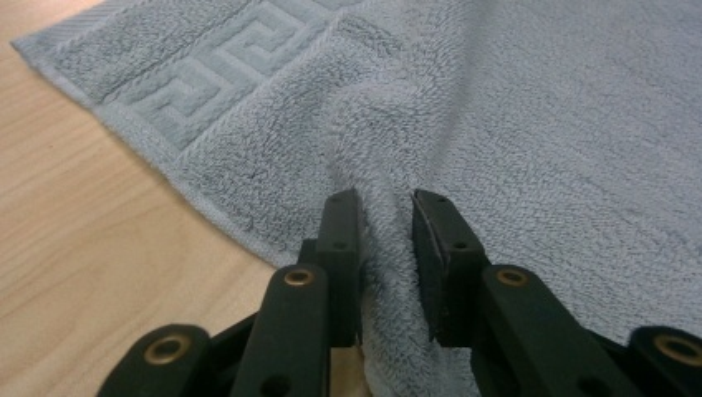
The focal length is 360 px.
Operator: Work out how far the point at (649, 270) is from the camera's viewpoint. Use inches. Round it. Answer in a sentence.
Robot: From where the picture was taken, the point at (649, 270) is about 4 in away.
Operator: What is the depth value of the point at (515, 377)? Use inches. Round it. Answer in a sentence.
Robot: The image puts the point at (515, 377) at a depth of 2 in.
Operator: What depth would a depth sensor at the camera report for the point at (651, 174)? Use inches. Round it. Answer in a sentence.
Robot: The distance between the lens and the point at (651, 174) is 5 in.
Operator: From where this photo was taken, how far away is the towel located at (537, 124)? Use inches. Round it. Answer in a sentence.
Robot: The towel located at (537, 124) is at a depth of 6 in.
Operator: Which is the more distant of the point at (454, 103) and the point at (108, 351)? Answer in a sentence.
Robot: Comparing how far the point at (454, 103) and the point at (108, 351) are from the camera, the farther is the point at (454, 103).
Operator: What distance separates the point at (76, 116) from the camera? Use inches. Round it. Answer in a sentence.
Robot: In this image, the depth of the point at (76, 116) is roughly 5 in.
